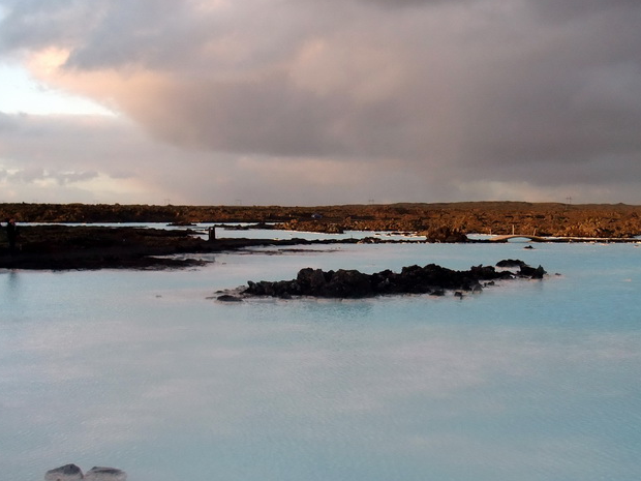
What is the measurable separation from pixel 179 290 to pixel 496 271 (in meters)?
7.74

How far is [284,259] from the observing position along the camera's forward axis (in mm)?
22147

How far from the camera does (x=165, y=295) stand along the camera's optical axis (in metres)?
13.6

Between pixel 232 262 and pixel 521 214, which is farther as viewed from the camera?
pixel 521 214

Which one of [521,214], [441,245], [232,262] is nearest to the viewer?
[232,262]

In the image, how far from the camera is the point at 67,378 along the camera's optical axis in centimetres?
742

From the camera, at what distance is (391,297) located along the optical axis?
1351 centimetres

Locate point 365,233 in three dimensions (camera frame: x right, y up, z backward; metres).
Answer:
(2.61, 0.42, -39.93)

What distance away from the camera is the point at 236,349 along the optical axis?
28.9 ft

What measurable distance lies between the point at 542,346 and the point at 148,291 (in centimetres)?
829

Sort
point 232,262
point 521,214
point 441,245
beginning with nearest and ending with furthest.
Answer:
1. point 232,262
2. point 441,245
3. point 521,214

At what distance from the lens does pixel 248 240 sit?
2932 cm

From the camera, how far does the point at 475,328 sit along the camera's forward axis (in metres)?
10.2

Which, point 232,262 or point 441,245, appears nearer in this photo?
point 232,262

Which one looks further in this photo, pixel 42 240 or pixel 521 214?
pixel 521 214

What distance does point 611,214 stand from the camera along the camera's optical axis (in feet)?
222

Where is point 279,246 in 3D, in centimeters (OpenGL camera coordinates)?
(-158, -24, -2726)

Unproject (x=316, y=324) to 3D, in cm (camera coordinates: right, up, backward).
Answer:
(-5, -129, -1069)

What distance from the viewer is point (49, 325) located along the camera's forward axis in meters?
10.5

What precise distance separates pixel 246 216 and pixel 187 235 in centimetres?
3813

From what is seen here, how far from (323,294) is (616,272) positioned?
994cm

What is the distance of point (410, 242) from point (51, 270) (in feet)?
60.1

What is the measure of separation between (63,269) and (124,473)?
14.2m
